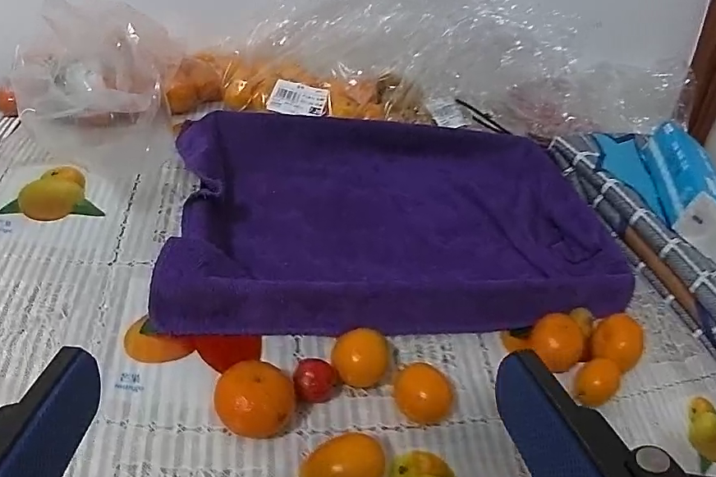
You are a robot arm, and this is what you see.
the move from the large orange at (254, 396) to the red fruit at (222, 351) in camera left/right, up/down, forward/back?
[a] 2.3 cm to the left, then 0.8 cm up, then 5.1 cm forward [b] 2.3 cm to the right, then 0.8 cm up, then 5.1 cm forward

a

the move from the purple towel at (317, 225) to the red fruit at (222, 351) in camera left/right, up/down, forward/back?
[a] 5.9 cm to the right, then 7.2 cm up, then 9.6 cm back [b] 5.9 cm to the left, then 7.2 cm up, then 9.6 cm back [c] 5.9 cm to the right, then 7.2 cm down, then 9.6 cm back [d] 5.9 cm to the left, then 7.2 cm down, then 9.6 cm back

d

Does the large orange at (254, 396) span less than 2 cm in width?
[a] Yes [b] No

b

